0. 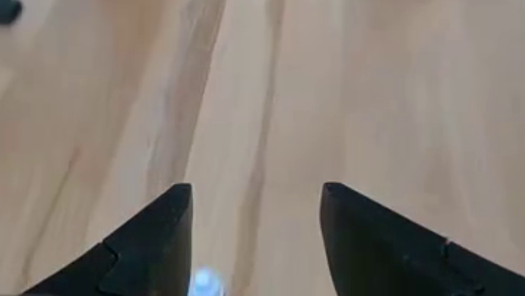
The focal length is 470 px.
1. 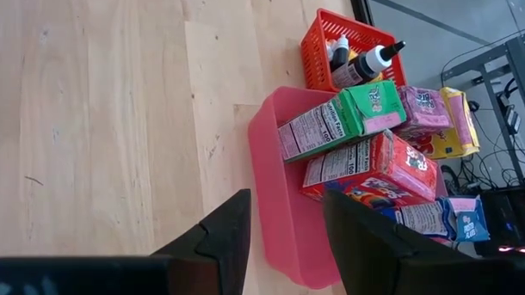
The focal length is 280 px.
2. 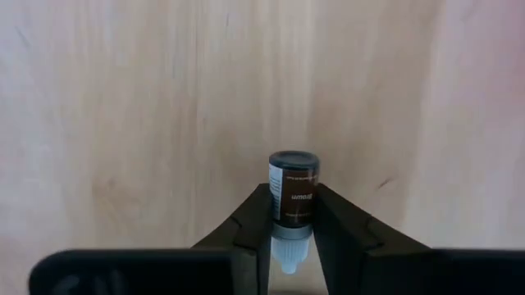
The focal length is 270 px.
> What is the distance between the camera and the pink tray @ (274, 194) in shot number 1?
Maybe 0.260 m.
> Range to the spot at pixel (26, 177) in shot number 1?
Close to 0.207 m.
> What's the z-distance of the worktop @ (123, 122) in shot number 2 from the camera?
Somewhere near 0.112 m.
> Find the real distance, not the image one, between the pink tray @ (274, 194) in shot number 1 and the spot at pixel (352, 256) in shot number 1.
Looks like 0.180 m.
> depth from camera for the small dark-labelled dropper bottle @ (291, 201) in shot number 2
The camera is 0.092 m from the small dark-labelled dropper bottle @ (291, 201) in shot number 2.
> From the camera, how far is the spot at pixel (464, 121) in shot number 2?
The spot at pixel (464, 121) in shot number 2 sits about 0.113 m away.
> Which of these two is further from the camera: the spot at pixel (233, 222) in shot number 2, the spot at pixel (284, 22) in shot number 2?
Looks like the spot at pixel (284, 22) in shot number 2.
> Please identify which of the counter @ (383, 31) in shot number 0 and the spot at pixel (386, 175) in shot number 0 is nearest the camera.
Looks like the spot at pixel (386, 175) in shot number 0.
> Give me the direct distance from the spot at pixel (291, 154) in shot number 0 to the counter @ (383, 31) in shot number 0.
approx 0.134 m
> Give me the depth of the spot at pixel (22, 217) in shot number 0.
Depth: 0.259 m.
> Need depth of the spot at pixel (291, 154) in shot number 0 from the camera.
About 0.295 m from the camera.
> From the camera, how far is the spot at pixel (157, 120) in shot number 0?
Somewhere near 0.303 m.
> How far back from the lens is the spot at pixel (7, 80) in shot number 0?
Maybe 0.315 m.
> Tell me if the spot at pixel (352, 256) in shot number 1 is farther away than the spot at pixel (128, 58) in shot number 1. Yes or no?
no
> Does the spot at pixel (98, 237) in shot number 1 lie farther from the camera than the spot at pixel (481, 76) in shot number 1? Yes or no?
no
